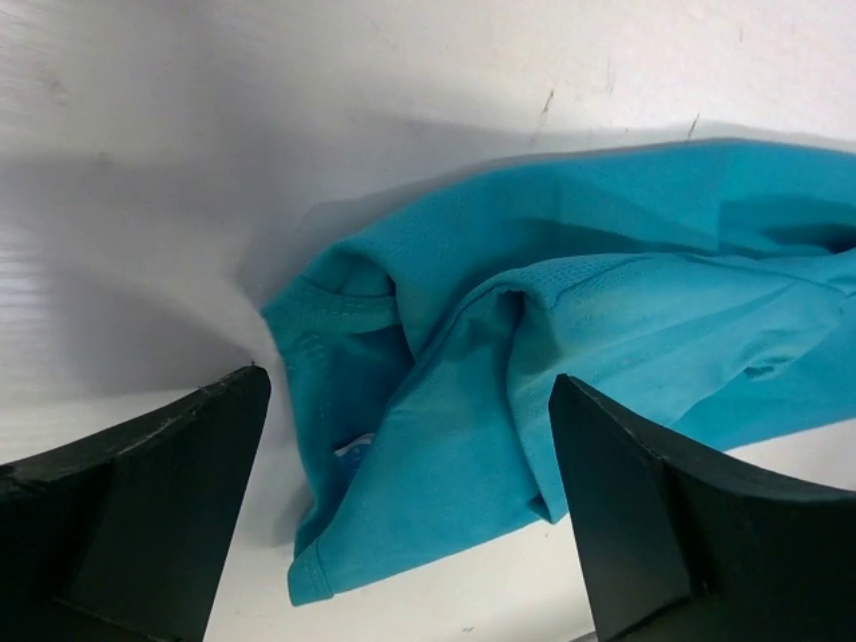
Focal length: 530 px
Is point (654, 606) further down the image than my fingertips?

Yes.

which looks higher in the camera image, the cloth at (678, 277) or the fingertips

In the camera image, the cloth at (678, 277) appears higher than the fingertips.

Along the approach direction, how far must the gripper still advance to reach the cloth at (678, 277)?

3.3 cm ahead.

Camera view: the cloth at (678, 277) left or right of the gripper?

Right!

